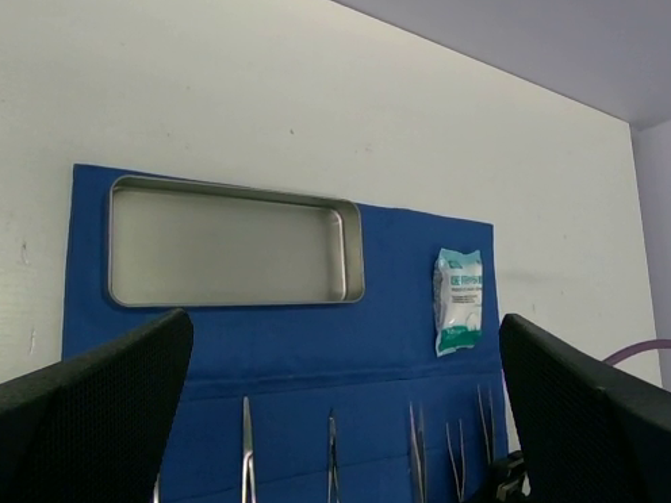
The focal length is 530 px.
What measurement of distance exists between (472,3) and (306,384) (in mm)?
405

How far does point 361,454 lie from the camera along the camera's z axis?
0.451 meters

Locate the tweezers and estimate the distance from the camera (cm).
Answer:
(459, 484), 50.2 cm

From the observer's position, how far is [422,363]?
0.503 m

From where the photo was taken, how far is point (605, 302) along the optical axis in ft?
2.288

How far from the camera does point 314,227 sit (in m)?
0.465

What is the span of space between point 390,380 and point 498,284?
186 mm

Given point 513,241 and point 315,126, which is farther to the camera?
point 513,241

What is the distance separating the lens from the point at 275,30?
0.478 meters

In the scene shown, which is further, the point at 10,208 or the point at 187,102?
the point at 187,102

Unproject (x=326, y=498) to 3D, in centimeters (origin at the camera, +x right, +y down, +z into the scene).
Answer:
(-0.7, 20.0, 42.6)

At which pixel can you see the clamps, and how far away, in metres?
[248,453], 0.397 metres

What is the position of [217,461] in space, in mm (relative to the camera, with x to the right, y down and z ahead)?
(-85, 153, 385)

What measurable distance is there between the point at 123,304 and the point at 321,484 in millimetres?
211

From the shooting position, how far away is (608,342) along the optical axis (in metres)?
0.683

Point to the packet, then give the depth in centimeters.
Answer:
[457,300], 50.8 centimeters

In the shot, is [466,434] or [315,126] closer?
[315,126]

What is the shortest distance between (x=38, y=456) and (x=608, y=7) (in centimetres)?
62.7

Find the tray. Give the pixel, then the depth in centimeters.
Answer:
(225,246), 41.8 centimeters

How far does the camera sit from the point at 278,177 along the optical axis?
1.491 feet

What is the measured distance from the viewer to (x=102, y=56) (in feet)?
1.290
